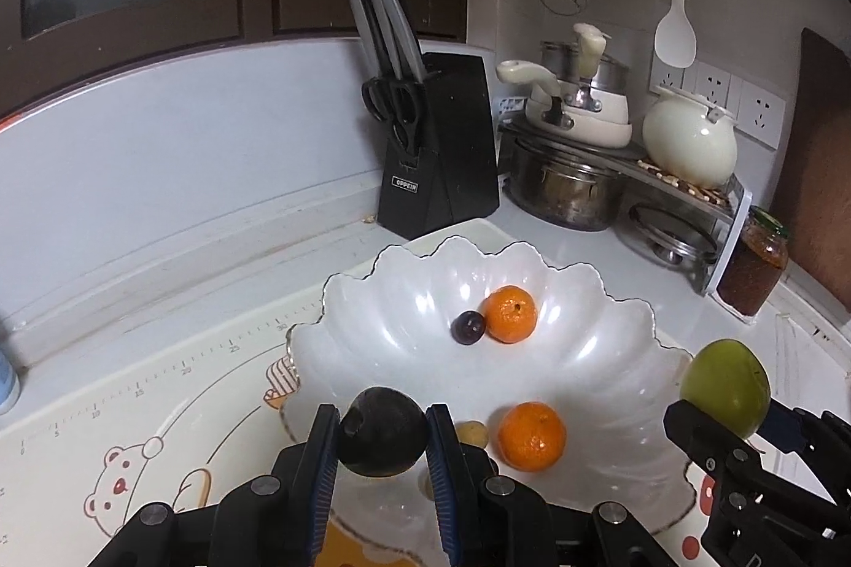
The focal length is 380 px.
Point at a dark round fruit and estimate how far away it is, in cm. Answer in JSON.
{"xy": [384, 427], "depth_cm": 10.8}
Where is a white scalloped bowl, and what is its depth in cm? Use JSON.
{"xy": [592, 361], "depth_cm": 28.4}
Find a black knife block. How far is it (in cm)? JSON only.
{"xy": [452, 180], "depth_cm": 42.9}
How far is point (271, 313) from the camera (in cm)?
36.0
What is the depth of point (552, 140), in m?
0.458
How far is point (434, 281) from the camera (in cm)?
32.4
